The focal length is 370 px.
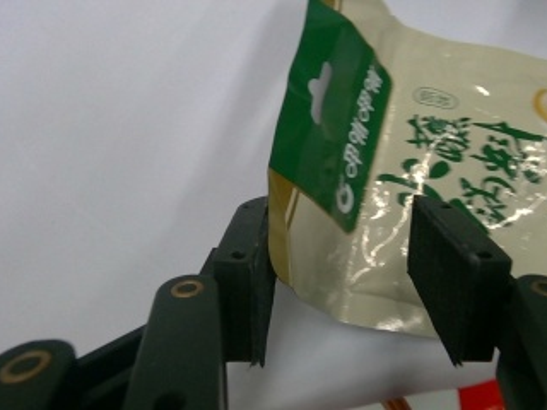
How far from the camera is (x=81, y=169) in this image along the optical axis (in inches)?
5.73

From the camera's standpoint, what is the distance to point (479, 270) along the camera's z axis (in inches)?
2.64

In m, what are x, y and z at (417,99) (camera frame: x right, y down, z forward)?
(0.059, -0.043, 0.145)

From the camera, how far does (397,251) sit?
0.126 meters

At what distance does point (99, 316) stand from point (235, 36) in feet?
0.399

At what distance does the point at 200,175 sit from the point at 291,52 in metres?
0.065

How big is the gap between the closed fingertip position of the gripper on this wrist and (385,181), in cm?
3.6

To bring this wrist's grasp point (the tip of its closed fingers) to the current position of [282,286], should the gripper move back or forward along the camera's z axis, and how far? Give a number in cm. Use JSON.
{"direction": "forward", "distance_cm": 1.8}

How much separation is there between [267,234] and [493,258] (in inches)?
1.90

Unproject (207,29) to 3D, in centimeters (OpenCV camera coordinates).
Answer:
(-2.8, -7.5, 16.1)

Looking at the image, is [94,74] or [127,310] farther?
[94,74]

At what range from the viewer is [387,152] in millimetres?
139

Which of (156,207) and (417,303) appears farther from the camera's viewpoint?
(156,207)

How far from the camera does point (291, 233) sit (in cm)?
9.2

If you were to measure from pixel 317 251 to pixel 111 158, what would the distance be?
87 mm

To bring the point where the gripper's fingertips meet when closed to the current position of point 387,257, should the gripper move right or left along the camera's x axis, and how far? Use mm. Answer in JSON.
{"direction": "right", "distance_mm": 20}

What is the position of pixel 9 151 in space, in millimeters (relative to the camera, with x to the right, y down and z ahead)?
(-99, -20, 149)

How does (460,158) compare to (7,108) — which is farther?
(7,108)

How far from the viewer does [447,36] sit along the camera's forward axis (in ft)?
0.516

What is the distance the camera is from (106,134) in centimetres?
14.9

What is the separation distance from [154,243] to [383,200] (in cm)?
8.4

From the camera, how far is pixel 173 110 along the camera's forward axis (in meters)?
0.151

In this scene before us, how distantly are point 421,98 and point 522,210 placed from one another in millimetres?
58

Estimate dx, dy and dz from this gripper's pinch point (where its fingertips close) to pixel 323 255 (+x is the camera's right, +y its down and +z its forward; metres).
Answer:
(-0.003, 0.009, 0.008)

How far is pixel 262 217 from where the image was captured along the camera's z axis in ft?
0.295
